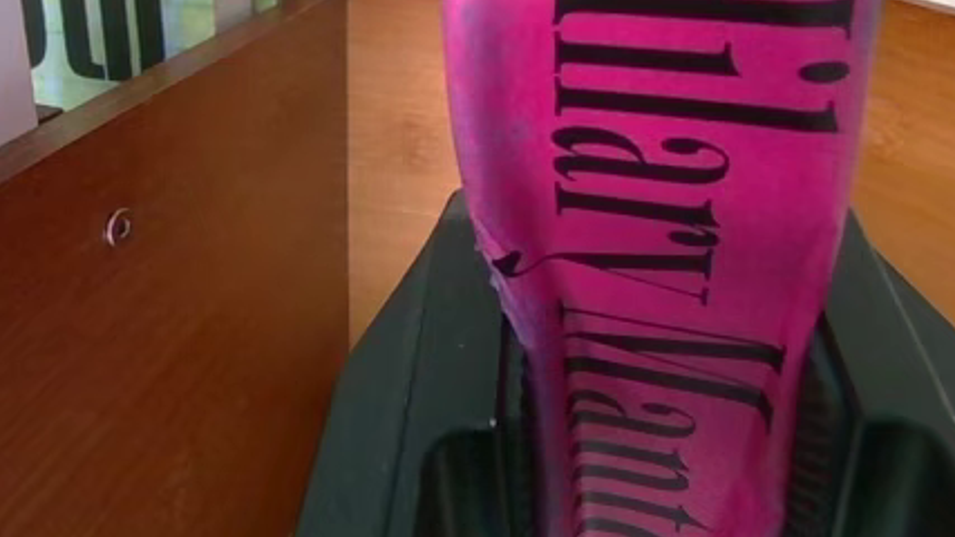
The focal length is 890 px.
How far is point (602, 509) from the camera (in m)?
0.076
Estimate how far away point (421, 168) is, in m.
0.284
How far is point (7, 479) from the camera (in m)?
0.148
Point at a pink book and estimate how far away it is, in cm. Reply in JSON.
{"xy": [683, 153], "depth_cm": 5.9}
